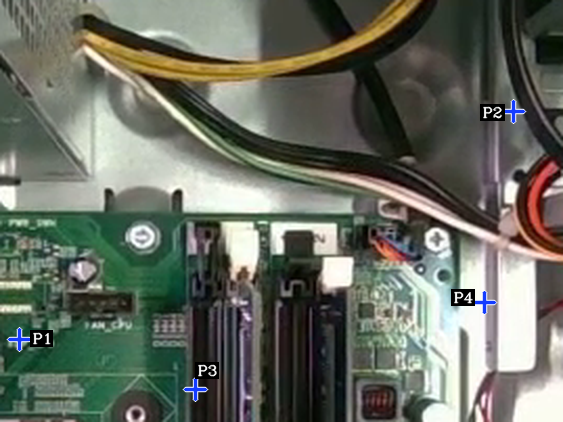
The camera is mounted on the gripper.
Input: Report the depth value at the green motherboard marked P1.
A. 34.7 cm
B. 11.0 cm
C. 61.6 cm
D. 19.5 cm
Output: D. 19.5 cm
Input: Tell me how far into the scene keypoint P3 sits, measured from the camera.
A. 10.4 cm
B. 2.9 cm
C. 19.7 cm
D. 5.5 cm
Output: C. 19.7 cm
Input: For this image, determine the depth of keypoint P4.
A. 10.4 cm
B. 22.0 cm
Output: B. 22.0 cm
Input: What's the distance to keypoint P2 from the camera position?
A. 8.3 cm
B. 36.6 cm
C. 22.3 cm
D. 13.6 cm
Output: C. 22.3 cm
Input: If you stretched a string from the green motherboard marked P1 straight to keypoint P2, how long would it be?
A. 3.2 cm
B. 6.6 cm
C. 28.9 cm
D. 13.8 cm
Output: D. 13.8 cm
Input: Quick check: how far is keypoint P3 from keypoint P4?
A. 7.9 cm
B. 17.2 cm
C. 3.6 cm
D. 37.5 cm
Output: A. 7.9 cm
